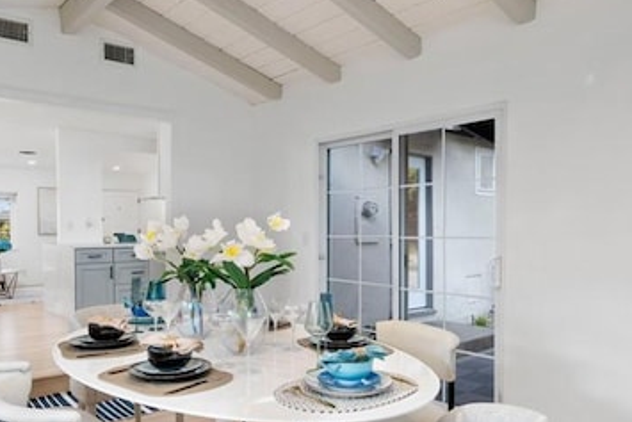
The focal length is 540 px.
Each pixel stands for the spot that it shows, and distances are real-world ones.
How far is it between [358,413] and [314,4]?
2.84m

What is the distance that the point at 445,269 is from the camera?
11.6 ft

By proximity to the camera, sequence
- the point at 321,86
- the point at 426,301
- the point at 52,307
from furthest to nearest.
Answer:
1. the point at 52,307
2. the point at 321,86
3. the point at 426,301

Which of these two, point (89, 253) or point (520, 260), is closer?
point (520, 260)

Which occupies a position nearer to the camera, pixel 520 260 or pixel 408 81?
pixel 520 260

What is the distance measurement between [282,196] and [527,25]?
2.55 meters

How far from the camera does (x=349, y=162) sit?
4.36m

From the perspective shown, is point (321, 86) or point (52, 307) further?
point (52, 307)

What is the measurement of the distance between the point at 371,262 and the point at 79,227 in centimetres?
433

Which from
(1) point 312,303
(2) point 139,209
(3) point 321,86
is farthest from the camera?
(2) point 139,209

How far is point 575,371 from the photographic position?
9.20 ft

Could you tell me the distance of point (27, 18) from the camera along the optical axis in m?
3.94

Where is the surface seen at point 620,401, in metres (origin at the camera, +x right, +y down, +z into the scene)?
(1.52, 0.95, 2.62)

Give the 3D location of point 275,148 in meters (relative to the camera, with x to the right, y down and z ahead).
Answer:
(-0.37, -0.57, 4.95)

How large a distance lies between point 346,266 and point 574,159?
6.69ft

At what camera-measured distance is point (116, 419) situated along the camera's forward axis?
3.50 meters

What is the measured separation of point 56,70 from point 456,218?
3107mm

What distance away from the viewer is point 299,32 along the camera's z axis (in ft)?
12.9

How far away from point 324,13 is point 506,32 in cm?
120

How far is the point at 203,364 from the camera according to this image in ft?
6.06

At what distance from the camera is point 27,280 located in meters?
10.3

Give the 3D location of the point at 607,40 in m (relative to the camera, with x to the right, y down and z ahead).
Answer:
(1.48, -0.87, 2.68)

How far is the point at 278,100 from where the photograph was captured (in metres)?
4.89
